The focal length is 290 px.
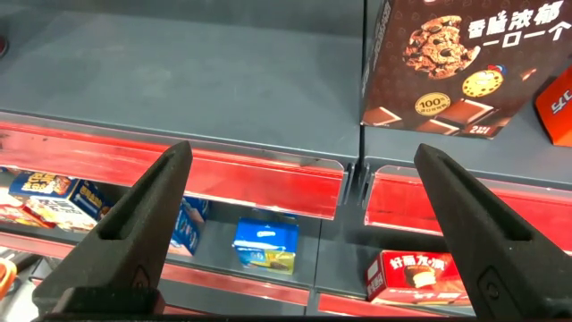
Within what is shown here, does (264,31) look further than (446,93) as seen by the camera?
Yes

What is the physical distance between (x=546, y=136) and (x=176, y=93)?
27.3 cm

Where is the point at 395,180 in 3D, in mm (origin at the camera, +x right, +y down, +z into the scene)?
(72, 13, 189)

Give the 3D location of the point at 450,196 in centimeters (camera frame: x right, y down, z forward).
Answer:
(5.7, 1.2, 9.9)

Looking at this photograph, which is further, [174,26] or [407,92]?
[174,26]

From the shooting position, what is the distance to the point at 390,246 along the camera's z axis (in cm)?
56.5

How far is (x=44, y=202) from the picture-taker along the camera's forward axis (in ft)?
1.61

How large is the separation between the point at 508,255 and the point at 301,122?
15.7cm

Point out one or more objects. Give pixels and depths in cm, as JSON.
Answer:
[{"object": "red strip", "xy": [250, 174], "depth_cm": 20.7}]

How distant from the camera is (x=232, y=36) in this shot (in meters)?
0.27

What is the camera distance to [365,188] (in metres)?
0.20

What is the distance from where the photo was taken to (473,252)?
0.09 m

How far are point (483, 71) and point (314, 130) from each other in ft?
0.35

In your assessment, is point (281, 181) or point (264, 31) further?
point (264, 31)

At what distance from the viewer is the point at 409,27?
0.15 m

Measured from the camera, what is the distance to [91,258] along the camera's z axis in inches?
2.74

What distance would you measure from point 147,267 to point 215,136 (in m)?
0.14

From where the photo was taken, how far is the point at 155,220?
0.289 feet
